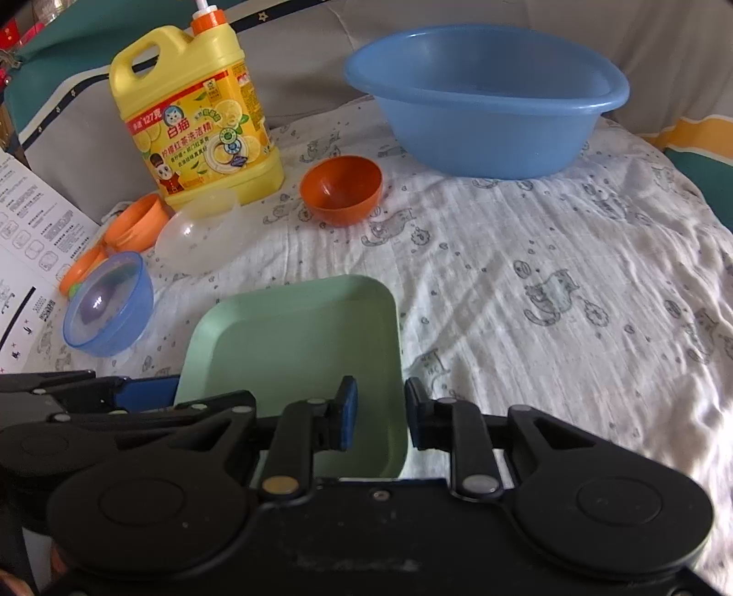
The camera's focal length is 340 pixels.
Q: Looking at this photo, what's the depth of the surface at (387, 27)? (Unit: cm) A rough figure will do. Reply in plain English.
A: From the lens, the surface at (387, 27) is about 34 cm away.
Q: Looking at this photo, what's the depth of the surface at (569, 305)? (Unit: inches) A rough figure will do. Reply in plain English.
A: The range from the camera to the surface at (569, 305) is 7 in.
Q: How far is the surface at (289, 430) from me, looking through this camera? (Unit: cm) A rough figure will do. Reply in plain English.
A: The surface at (289, 430) is at a depth of 8 cm.
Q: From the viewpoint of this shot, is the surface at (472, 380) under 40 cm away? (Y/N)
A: Y
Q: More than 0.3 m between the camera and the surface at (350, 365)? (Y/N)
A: N
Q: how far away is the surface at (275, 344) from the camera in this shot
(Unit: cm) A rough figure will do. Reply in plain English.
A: The surface at (275, 344) lies at roughly 19 cm from the camera.
